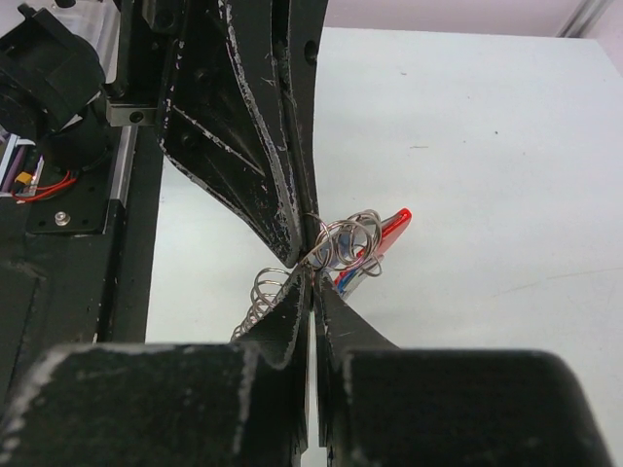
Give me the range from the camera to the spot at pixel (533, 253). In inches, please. 17.3 in.
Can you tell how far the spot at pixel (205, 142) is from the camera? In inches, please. 6.5 in.
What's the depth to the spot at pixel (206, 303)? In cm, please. 36.3 cm.
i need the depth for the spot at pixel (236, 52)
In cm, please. 12.8 cm.
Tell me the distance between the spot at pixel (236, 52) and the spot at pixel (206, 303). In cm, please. 27.8 cm.
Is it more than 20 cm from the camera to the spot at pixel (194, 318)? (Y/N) Y.
